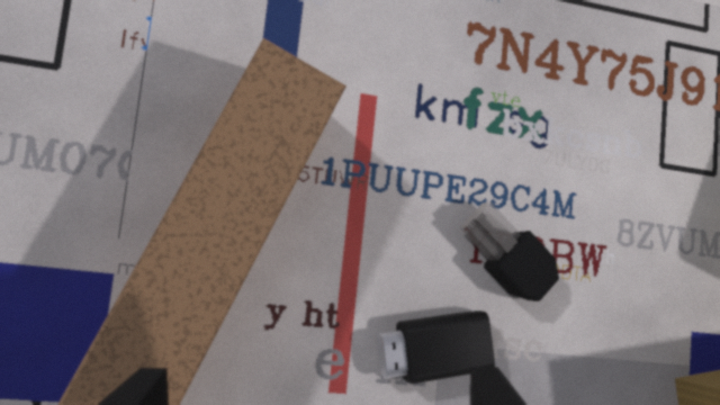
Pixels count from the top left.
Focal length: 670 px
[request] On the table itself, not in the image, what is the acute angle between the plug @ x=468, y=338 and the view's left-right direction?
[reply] About 7°.
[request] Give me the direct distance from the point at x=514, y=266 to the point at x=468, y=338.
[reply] About 27 mm.
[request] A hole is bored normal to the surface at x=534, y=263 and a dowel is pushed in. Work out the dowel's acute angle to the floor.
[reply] About 90°.
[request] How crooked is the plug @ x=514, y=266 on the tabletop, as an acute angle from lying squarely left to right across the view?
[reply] About 45°.
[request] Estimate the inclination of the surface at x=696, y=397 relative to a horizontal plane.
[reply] About 90°.
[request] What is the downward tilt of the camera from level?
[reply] About 75°.
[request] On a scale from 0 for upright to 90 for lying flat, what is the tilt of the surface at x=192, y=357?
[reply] About 89°.
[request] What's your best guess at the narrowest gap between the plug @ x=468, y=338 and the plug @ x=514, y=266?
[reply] About 11 mm.
